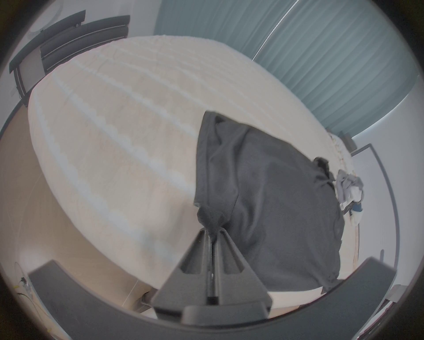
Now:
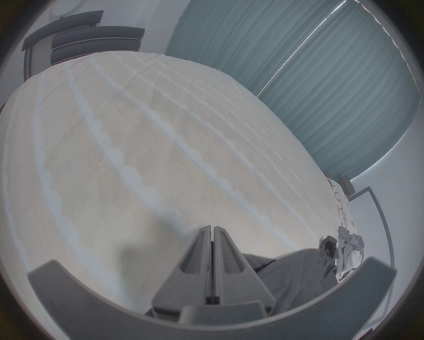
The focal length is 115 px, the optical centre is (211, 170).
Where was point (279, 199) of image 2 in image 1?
[269, 117]
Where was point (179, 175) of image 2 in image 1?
[208, 94]
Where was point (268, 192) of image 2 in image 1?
[260, 111]
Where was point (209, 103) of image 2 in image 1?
[213, 65]
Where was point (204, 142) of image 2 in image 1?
[216, 84]
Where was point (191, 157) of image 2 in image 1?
[211, 89]
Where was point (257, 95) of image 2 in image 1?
[253, 59]
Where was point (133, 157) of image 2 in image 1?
[184, 87]
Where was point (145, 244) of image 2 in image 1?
[199, 114]
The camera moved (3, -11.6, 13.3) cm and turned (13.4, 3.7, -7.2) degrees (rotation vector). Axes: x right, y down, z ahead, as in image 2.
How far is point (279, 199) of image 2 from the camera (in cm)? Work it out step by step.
In image 1: (269, 117)
Lens distortion: too large to triangulate
Depth ≈ 20.1 cm
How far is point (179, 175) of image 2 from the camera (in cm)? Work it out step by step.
In image 1: (208, 94)
Lens distortion: too large to triangulate
Depth ≈ 12.6 cm
